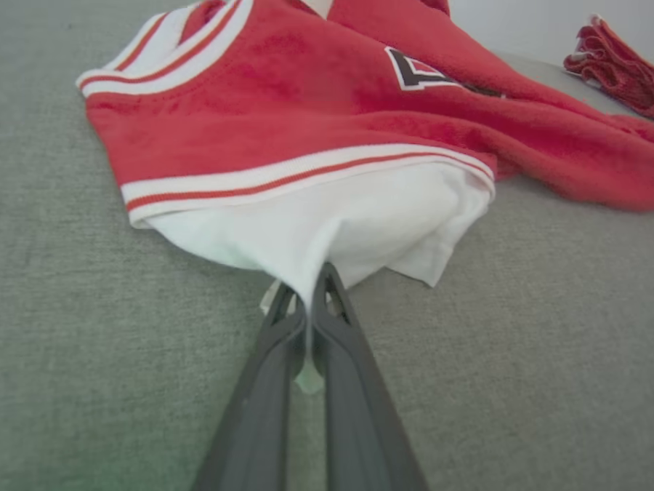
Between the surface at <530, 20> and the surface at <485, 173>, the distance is 62.8 centimeters.
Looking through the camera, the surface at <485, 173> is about 15.7 centimeters away.
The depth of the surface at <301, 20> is 16.9 centimeters.
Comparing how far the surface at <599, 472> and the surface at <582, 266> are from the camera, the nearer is the surface at <599, 472>.
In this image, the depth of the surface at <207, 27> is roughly 17.0 centimeters.
